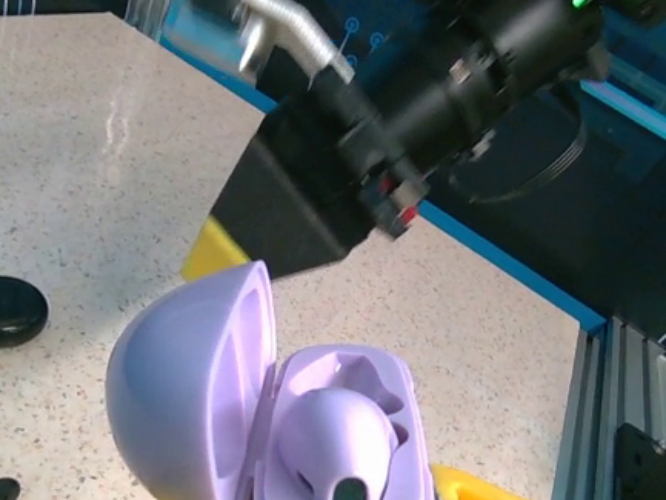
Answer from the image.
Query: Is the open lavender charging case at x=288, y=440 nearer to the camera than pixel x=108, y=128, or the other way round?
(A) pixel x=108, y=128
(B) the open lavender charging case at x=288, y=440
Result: B
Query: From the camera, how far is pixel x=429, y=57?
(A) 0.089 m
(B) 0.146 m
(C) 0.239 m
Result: C
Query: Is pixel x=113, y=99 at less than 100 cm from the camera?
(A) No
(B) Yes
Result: B
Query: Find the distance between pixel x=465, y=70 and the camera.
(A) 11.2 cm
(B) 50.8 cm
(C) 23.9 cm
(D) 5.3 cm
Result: C
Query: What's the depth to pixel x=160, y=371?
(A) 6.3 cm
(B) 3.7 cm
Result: A
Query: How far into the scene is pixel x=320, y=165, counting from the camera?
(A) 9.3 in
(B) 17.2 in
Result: A
